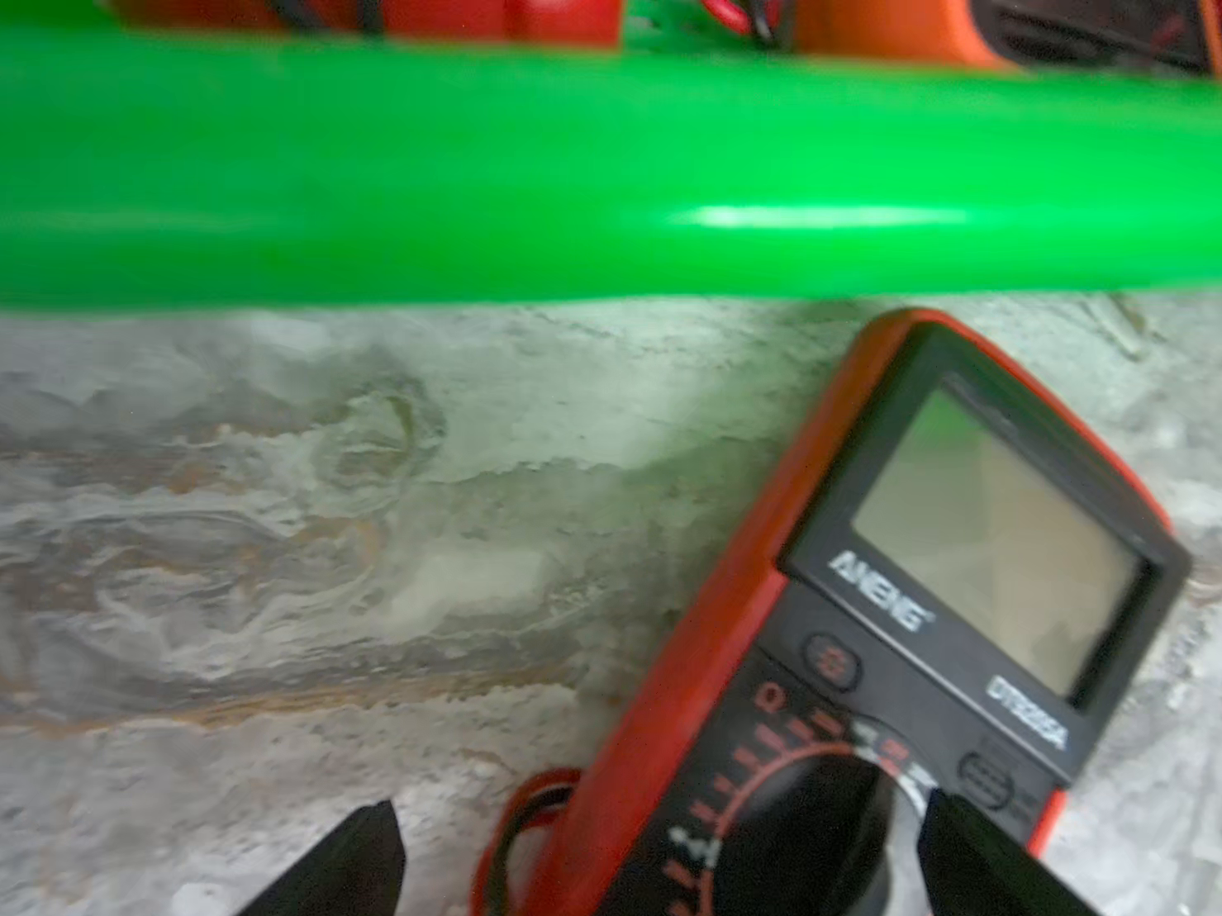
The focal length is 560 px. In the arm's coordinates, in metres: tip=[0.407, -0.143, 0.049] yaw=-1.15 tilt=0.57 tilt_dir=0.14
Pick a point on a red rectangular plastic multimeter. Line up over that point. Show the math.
Red rectangular plastic multimeter: at (953, 557)
Spot straight below the gripper: (661, 821)
Error right in the image ≈ 0.060 m
Error up in the image ≈ 0.042 m
Image right, in the arm's axes = (cos(yaw), sin(yaw)) = (cos(-1.15), sin(-1.15)) = (0.408, -0.913)
Image up, in the arm's axes = (-sin(yaw), cos(yaw)) = (0.913, 0.408)
Move = error right × image right + error up × image up = 0.060 × (0.408, -0.913) + 0.042 × (0.913, 0.408) = (0.063, -0.038) m
New position = tip + move = (0.407, -0.143) + (0.063, -0.038) = (0.470, -0.181) m
Distance to move = √(0.063² + (-0.038)²) = 0.074 m
Lined up already (within 0.02 m)? 0.074 ≥ 0.02, so no
